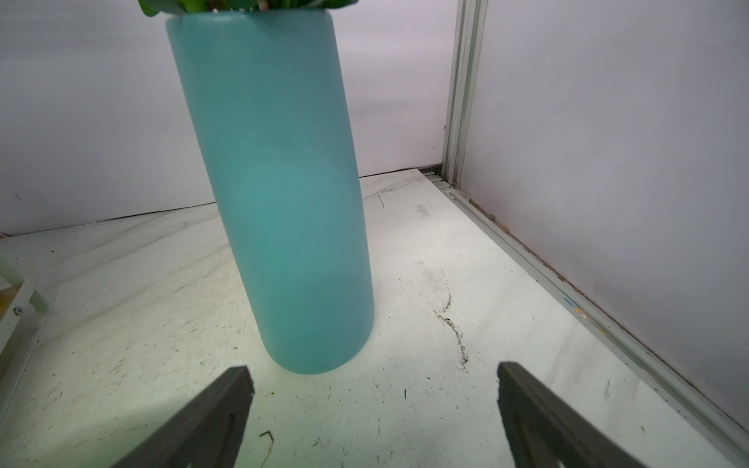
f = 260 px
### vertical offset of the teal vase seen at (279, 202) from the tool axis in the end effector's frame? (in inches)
up by 1.6

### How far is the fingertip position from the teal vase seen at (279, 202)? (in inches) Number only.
3.3

